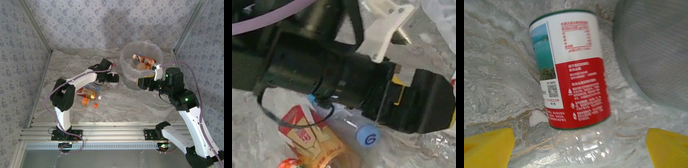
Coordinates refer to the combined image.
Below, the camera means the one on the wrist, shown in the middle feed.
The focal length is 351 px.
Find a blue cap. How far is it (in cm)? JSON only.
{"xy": [366, 137], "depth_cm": 49.1}
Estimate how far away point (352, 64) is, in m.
0.33
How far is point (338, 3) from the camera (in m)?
0.28
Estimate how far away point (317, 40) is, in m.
0.30
